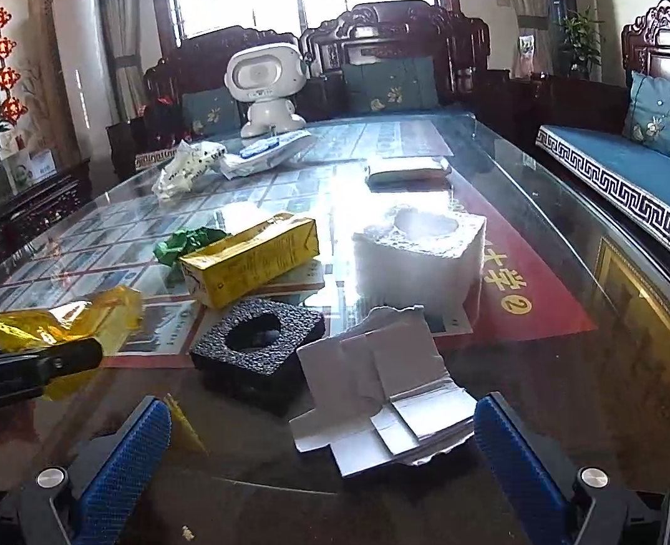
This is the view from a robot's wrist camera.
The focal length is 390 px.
How far is point (299, 30) from me, looking through this camera?
Answer:
84.0 inches
depth from camera for point (331, 250)
Answer:
14.7 inches
Looking at this photo, what's the depth of point (447, 303)?
Answer:
9.9 inches
Distance of point (465, 249) relative to point (465, 430)?
Answer:
5.0 inches
